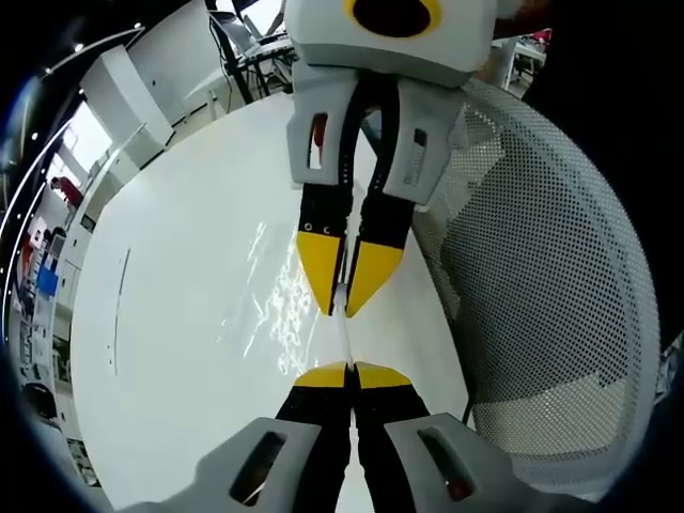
depth from camera for the zip bag at 280,299 24.0 centimeters
depth from camera for point 187,111 278.9 centimeters
depth from camera for point 315,243 12.6 centimeters
depth from camera for point 227,234 29.9 centimeters
